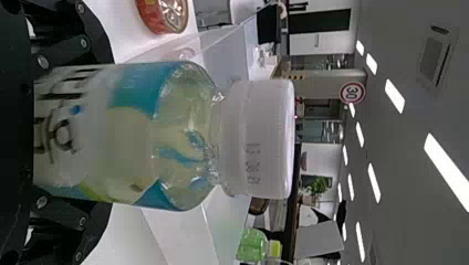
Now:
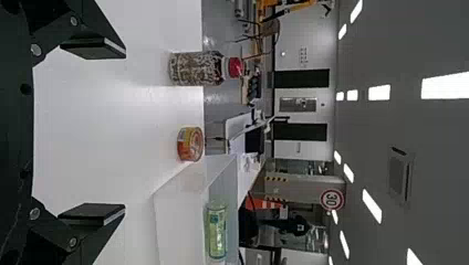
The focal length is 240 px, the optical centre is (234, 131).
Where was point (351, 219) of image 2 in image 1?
[368, 111]
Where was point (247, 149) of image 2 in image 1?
[260, 39]
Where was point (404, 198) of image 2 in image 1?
[435, 83]
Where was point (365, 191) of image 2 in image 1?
[388, 81]
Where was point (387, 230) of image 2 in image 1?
[409, 117]
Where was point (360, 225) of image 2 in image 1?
[378, 116]
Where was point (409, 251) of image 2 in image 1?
[429, 136]
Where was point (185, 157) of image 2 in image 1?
[155, 24]
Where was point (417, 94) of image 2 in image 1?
out of view
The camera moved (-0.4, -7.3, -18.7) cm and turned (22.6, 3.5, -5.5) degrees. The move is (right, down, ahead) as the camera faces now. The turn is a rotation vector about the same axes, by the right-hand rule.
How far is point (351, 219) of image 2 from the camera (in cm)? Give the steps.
Same point in image 1: (368, 111)
Lens distortion: small
Without the rotation = (368, 111) rotated by (-22.6, -3.5, 5.5) degrees = (353, 220)
Shift in x = 353 - 351 = 2 px, too small to triangulate
Estimated depth ≈ 647.6 cm
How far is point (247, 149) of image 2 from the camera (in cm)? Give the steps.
Same point in image 1: (260, 39)
Lens distortion: small
Without the rotation = (260, 39) rotated by (-22.6, -3.5, 5.5) degrees = (248, 140)
Shift in y = 140 - 149 = -9 px, too small to triangulate
Estimated depth ≈ 167.7 cm
